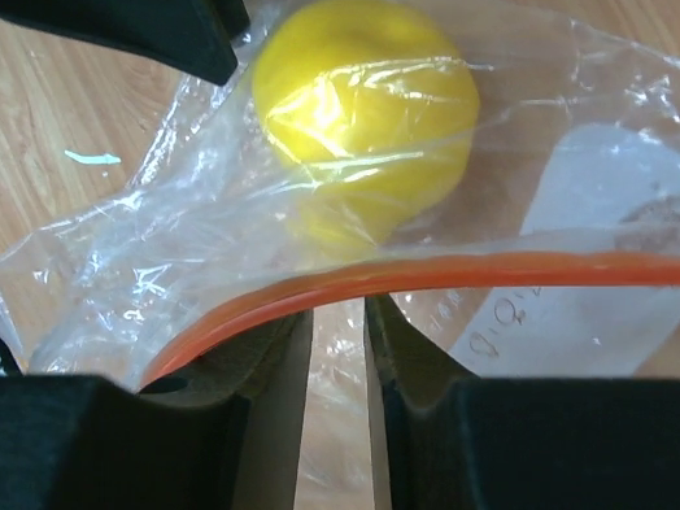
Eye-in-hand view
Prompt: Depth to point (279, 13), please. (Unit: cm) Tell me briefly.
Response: Roughly 21cm.

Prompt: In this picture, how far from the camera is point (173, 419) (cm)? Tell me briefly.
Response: 4cm.

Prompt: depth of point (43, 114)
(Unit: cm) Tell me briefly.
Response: Close to 26cm.

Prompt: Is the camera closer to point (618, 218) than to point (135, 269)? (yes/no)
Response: Yes.

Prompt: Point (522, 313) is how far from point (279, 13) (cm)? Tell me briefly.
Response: Best guess: 16cm.

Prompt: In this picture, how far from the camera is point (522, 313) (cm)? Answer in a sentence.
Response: It's roughly 19cm from the lens.

